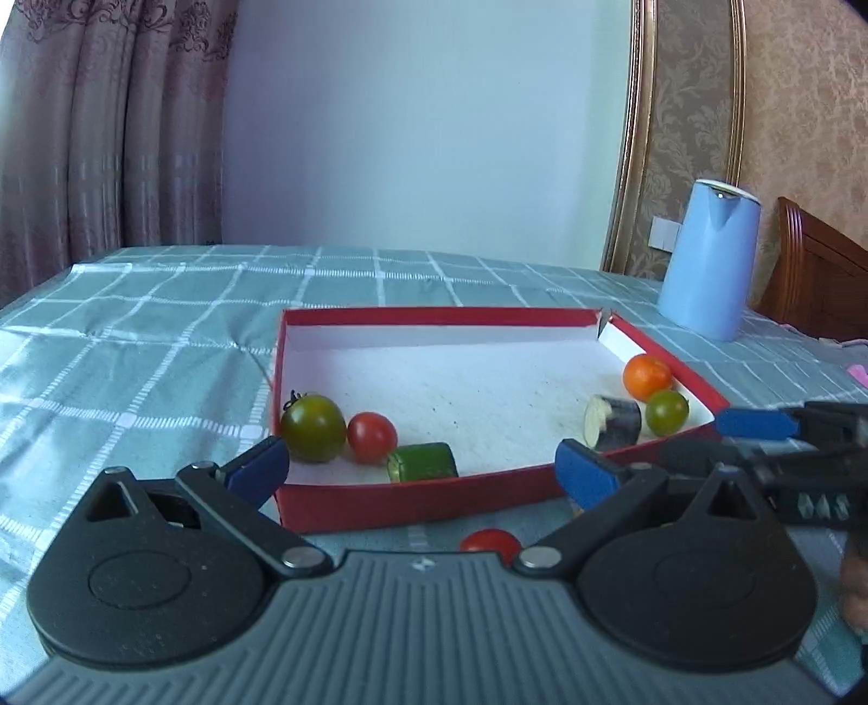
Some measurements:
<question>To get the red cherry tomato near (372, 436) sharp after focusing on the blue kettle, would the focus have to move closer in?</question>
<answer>yes</answer>
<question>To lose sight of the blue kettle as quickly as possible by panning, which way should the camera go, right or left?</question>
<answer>left</answer>
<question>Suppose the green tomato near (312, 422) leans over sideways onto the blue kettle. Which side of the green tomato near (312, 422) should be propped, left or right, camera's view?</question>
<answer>right</answer>
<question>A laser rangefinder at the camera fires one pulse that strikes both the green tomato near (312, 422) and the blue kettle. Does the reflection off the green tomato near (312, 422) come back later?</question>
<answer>no</answer>
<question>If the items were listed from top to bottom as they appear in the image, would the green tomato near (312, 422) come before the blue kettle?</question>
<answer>no</answer>
